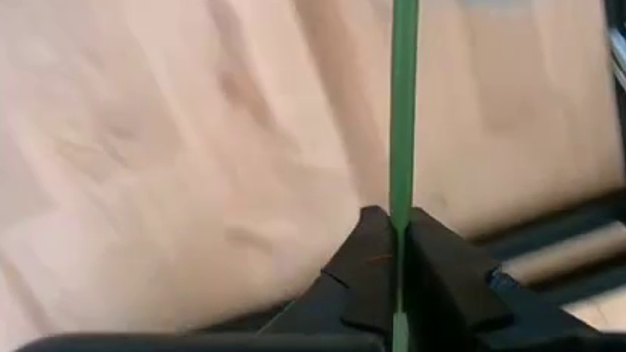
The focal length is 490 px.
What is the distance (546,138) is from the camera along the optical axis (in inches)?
12.68

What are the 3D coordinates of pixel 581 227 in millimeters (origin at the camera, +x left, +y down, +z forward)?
(-189, 36, 332)

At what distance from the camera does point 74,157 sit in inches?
12.64

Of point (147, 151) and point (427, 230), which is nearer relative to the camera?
point (427, 230)

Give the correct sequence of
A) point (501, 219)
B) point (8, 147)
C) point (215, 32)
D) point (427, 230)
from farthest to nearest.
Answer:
point (501, 219) → point (8, 147) → point (215, 32) → point (427, 230)

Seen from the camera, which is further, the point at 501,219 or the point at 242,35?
the point at 501,219

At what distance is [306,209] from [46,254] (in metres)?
0.18

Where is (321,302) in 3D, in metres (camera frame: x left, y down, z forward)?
(-0.001, 0.017, 0.066)

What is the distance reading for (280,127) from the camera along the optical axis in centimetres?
31.6

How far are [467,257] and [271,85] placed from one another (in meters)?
0.24

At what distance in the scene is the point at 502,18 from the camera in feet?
0.95

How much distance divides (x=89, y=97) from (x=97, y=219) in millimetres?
84

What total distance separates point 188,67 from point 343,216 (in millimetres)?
141

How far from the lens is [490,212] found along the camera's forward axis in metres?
0.34

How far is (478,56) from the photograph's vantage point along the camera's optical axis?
300 millimetres

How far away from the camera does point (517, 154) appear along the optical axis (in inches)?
12.84

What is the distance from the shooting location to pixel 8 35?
11.47 inches
